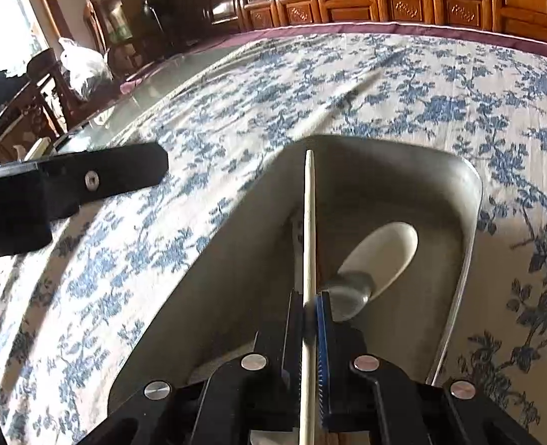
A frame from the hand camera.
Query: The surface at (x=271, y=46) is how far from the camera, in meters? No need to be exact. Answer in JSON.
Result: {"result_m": 0.57}
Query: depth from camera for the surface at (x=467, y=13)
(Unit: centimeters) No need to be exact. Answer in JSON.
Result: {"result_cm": 75}
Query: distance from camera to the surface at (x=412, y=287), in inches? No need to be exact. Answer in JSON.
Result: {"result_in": 6}
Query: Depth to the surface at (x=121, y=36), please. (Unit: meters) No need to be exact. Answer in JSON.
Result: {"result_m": 1.45}
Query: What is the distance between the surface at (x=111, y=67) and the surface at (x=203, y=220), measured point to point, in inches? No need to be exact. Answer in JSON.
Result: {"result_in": 63}
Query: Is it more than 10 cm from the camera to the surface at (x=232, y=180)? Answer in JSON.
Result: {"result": true}
